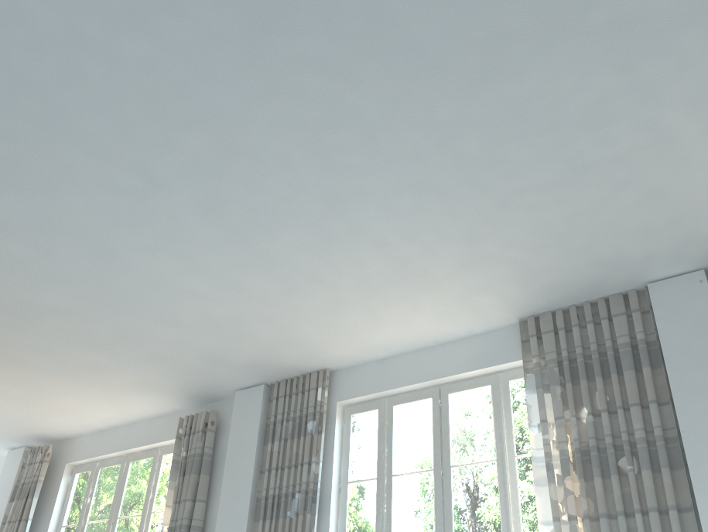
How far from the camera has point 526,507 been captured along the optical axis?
4836 mm

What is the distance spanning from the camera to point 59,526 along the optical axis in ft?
25.5

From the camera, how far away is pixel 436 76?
3.43 metres

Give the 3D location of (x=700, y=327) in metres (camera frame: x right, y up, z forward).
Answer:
(2.28, -0.41, 4.52)

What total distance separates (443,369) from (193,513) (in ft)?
8.99

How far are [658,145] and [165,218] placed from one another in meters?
3.01

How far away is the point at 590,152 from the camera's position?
3829mm

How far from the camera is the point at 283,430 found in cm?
624

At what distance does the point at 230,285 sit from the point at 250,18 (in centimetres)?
241

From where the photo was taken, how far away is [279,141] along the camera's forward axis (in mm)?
3858

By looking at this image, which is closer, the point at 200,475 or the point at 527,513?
the point at 527,513

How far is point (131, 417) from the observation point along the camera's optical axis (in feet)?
24.9

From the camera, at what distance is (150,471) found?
732 centimetres

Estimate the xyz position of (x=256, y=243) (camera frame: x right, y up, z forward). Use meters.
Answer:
(-0.67, 0.15, 4.70)

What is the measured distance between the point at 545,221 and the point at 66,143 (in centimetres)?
293

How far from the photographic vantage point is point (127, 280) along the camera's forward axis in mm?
5179

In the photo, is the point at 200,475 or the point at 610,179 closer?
the point at 610,179

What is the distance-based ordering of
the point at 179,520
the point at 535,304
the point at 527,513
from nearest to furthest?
the point at 527,513 < the point at 535,304 < the point at 179,520

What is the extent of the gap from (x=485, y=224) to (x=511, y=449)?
1.80m

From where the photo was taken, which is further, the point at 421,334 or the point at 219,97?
the point at 421,334

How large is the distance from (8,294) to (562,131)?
4333mm

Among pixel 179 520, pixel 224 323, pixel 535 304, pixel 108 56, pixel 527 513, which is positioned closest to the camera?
pixel 108 56

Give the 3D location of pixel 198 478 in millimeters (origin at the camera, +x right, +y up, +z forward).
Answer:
(-1482, -2020, 6507)
